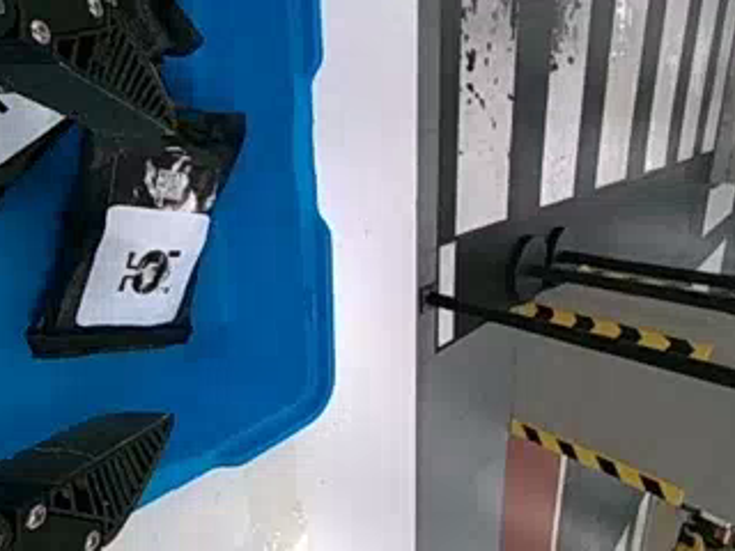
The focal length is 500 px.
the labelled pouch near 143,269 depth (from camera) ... 10 inches.
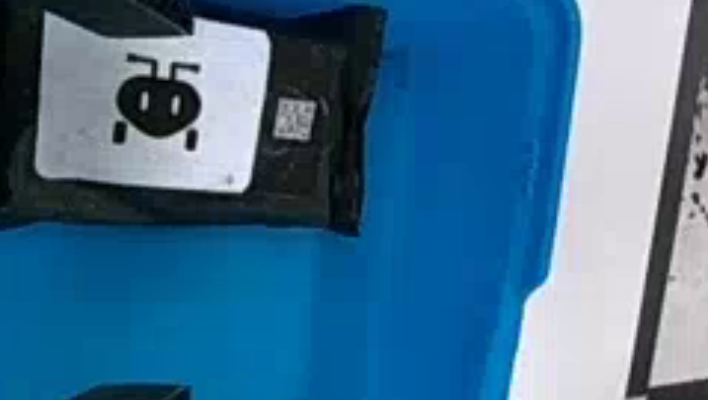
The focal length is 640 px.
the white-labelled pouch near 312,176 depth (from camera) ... 9 inches.
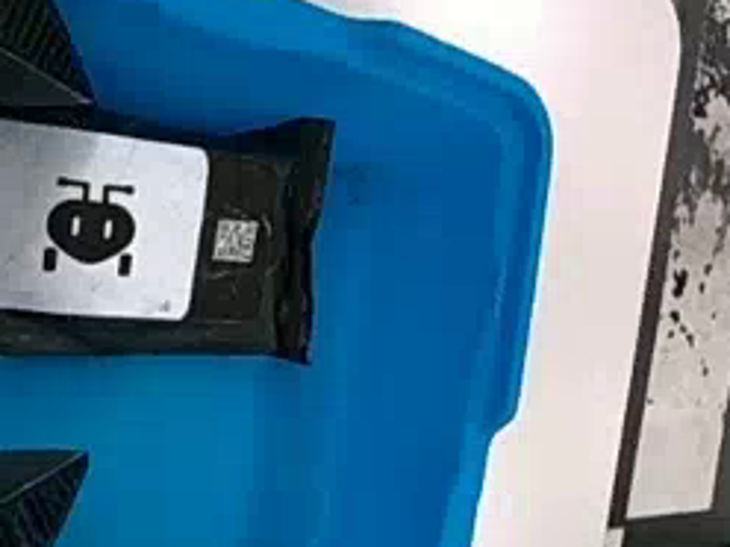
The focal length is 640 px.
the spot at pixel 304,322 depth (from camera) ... 9 inches.
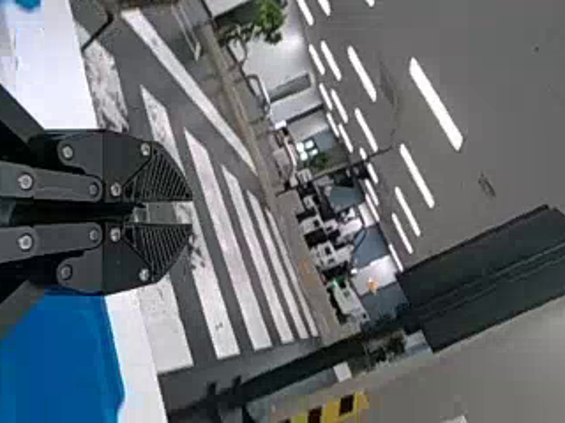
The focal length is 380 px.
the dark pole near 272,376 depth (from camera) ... 58 inches.
